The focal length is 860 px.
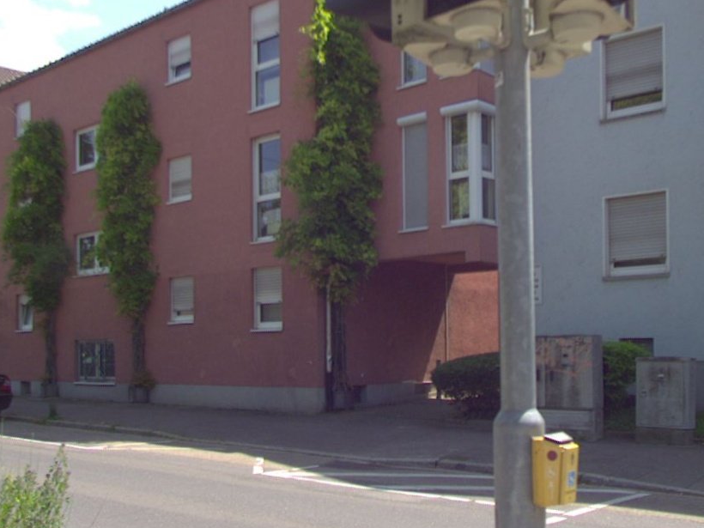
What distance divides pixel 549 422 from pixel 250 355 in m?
7.51

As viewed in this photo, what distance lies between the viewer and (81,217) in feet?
76.3

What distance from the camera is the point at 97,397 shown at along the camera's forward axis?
22.3m

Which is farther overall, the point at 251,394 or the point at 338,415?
the point at 251,394

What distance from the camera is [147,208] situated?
2090cm

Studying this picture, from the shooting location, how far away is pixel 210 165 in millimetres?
19529

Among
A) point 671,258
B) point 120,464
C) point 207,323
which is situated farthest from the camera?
point 207,323

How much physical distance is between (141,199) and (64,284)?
13.7 ft

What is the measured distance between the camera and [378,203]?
17.3 meters

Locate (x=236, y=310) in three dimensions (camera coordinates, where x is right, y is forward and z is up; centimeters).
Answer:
(-252, 1870, -99)

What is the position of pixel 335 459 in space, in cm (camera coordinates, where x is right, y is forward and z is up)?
(-24, 1213, -273)

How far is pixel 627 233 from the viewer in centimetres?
1511

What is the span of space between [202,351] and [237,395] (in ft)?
4.96

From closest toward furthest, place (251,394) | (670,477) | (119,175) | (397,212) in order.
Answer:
1. (670,477)
2. (397,212)
3. (251,394)
4. (119,175)

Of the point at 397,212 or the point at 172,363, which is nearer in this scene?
the point at 397,212

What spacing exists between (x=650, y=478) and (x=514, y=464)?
69.3 inches

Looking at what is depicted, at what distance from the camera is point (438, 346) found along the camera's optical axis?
19972mm

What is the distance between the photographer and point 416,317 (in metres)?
19.4

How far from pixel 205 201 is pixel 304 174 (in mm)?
3973

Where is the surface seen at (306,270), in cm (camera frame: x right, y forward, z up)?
(-88, 1702, -13)

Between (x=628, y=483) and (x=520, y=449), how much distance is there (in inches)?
109

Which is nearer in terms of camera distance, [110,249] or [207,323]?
[207,323]

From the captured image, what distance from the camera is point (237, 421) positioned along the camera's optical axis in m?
17.0
